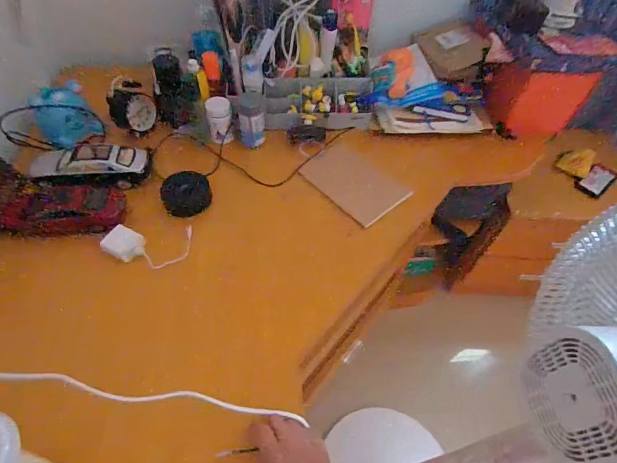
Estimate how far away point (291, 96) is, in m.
0.786
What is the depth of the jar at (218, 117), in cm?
78.0
